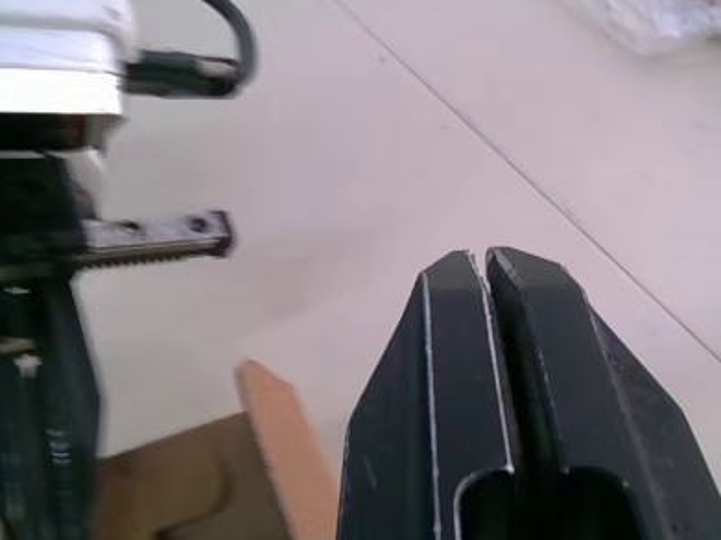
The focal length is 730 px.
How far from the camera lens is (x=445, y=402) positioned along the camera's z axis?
63 mm

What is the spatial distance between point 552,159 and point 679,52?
15.5 cm

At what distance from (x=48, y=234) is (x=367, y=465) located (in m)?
0.153

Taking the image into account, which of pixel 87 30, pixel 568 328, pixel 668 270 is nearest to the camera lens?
pixel 568 328

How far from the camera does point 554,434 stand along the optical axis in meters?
0.061

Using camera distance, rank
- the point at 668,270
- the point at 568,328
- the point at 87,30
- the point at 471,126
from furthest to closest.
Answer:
the point at 471,126
the point at 668,270
the point at 87,30
the point at 568,328

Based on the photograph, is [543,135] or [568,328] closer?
[568,328]

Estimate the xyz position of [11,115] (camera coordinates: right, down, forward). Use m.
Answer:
(-0.072, -0.032, 0.155)

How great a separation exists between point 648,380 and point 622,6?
1.601ft

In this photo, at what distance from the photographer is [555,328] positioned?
0.071 metres

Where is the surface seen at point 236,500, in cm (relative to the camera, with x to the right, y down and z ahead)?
(-3.0, 5.7, 18.6)

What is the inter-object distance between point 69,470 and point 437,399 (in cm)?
13.5

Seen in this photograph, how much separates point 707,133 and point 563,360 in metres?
0.384

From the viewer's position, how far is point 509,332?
74 millimetres

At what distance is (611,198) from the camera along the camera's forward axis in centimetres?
35.9

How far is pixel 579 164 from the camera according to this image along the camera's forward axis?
380 millimetres

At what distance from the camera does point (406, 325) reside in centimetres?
7.6

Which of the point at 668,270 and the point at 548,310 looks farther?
the point at 668,270

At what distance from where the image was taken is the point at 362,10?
0.519 metres

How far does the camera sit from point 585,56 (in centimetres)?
46.0

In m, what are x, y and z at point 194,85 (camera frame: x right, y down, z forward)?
(-0.046, -0.051, 0.203)

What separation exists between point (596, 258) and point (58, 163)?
0.229 metres
